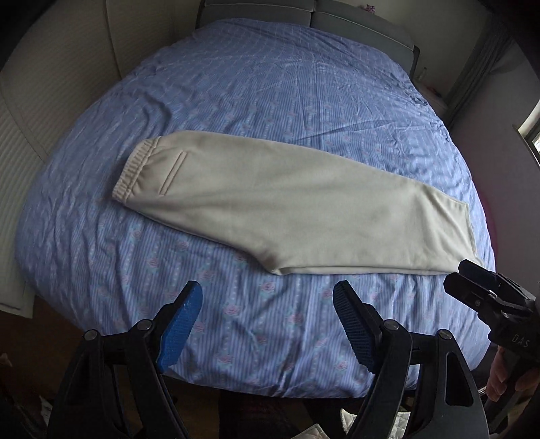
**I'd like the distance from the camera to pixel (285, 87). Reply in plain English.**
54.3 centimetres.

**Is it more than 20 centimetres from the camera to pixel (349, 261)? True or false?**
True

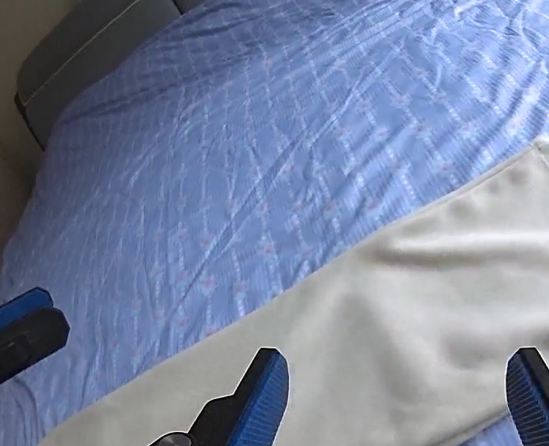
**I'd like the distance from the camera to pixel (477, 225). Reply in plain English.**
43.7 centimetres.

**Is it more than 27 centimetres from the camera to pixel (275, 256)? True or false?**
True

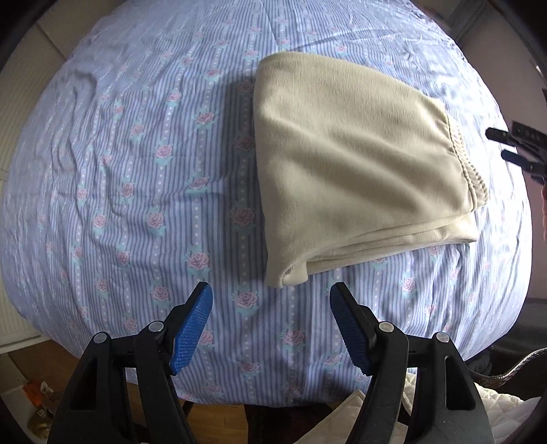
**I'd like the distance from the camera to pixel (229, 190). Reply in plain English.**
21.4 centimetres.

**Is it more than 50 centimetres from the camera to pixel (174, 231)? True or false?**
False

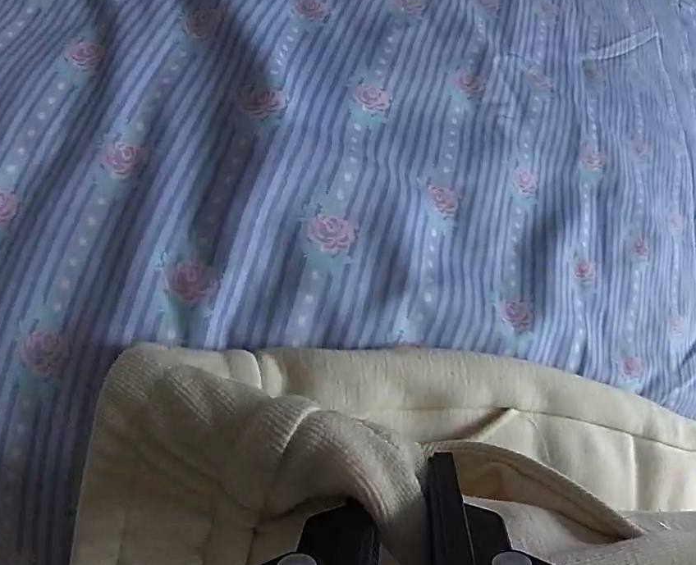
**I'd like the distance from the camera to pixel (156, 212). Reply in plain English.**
19.9 centimetres.

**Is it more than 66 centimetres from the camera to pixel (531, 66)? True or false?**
False

